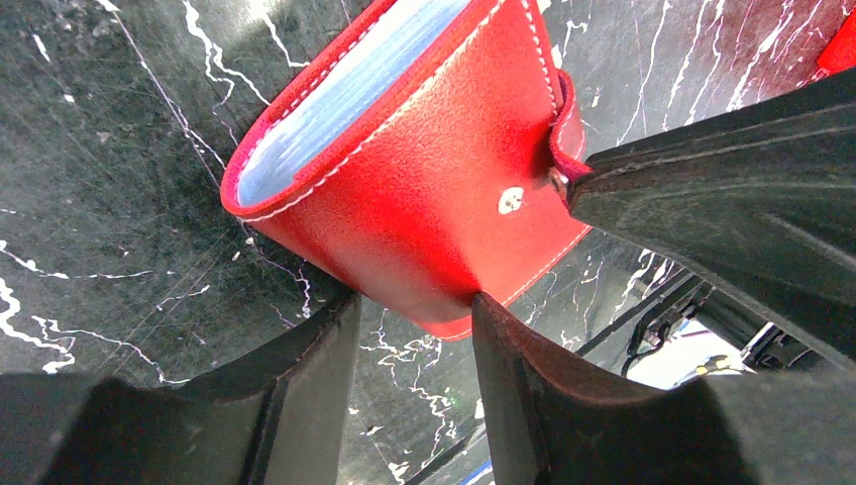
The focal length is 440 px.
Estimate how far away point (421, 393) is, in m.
0.224
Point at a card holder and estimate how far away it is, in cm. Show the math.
Position in the image: (388, 177)
Endpoints: (326, 270), (550, 46)
Span in the image = √((550 − 326)² + (270 − 46)²) = 317 px
Actual span ≈ 7.3 cm
Depth = focal length × actual span / span in the image = 440 × 7.3 / 317 = 10.1 cm
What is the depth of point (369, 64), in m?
0.091
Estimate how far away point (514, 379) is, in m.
0.085
